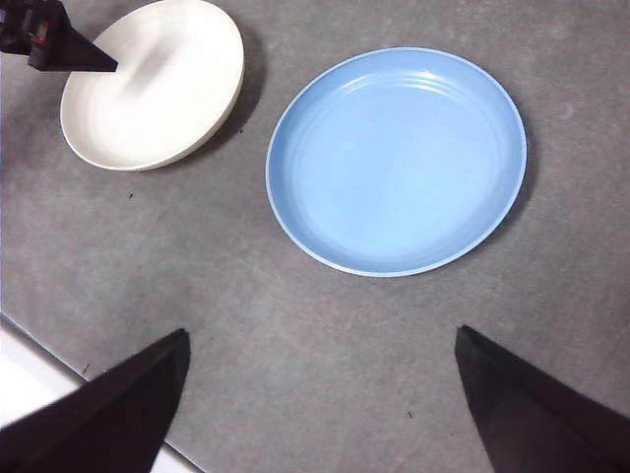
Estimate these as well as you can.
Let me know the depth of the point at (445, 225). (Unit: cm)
33.7 cm
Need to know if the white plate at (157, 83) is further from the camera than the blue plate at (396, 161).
yes
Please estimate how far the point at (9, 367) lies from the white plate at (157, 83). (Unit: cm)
29.7 cm
